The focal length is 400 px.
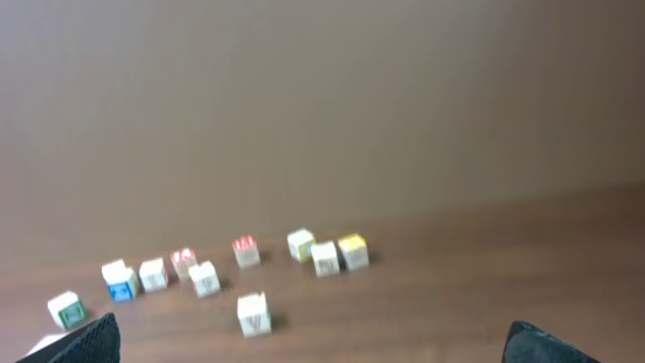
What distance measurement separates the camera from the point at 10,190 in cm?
64.2

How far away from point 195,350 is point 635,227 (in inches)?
21.88

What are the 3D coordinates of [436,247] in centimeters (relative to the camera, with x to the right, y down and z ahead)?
(15.4, 9.0, 54.1)

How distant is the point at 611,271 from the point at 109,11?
27.82 inches

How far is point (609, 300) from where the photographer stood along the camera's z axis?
1.286ft

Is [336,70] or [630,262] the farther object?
[336,70]

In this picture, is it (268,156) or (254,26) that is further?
(268,156)

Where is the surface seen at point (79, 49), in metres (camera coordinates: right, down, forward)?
(-0.353, -0.190, 0.569)

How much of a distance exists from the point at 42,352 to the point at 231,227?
60.0 centimetres

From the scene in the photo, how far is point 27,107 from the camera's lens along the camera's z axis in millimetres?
598

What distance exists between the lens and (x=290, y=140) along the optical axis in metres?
0.611

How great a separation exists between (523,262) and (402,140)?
0.783 ft

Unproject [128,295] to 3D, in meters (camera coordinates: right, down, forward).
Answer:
(-0.271, 0.160, 0.542)

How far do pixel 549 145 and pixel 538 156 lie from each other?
0.022 metres

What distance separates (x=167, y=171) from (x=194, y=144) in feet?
0.216

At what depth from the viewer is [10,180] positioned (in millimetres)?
636

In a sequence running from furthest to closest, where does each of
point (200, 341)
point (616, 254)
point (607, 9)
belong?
point (607, 9) → point (616, 254) → point (200, 341)

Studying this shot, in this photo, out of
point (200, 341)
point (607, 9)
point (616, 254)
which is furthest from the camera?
point (607, 9)

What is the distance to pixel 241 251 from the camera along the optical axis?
576 mm

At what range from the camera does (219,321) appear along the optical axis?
461 mm

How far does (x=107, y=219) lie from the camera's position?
2.161 ft

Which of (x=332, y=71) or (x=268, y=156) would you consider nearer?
(x=332, y=71)

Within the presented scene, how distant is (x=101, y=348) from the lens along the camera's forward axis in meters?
0.085
